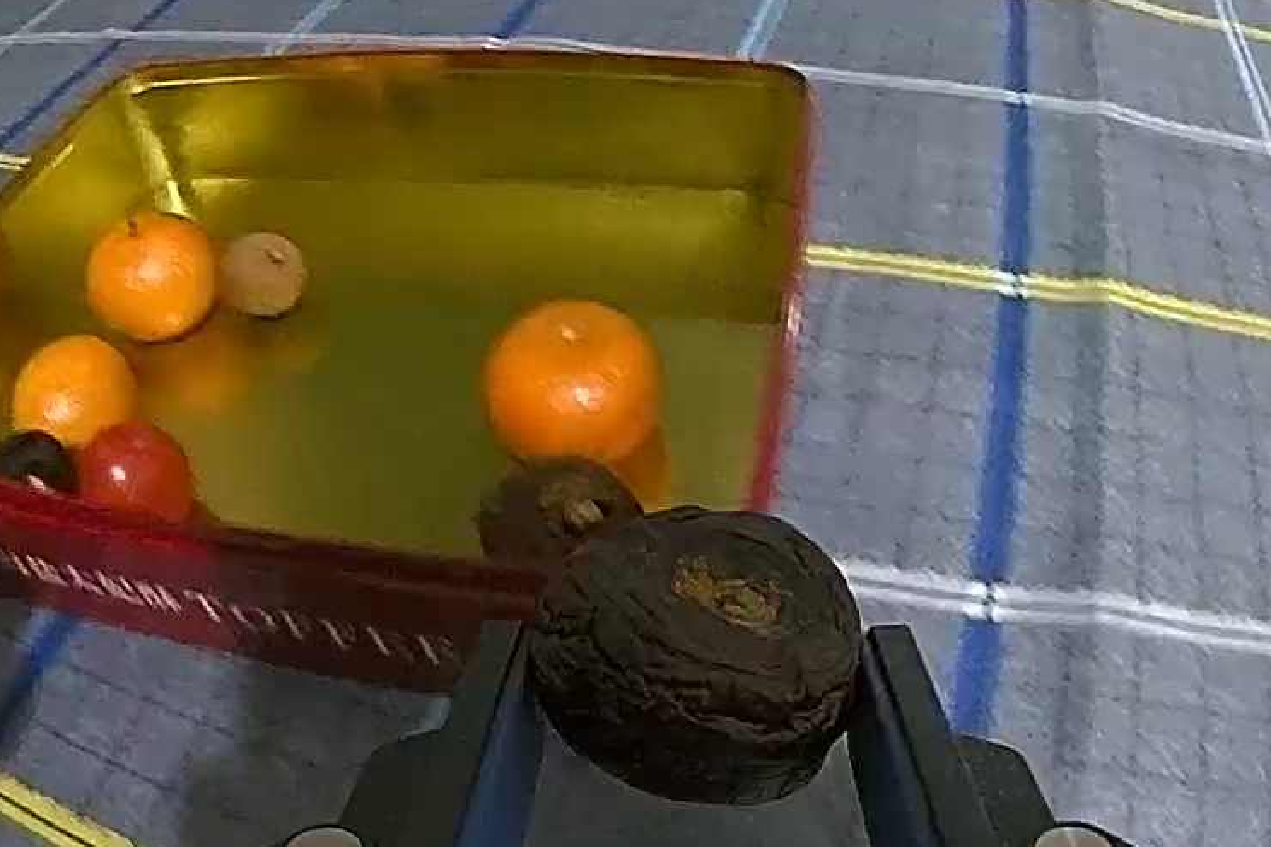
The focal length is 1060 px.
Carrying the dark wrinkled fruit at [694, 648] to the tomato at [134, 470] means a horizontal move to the left in the frame.
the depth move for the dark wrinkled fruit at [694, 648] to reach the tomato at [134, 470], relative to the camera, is farther
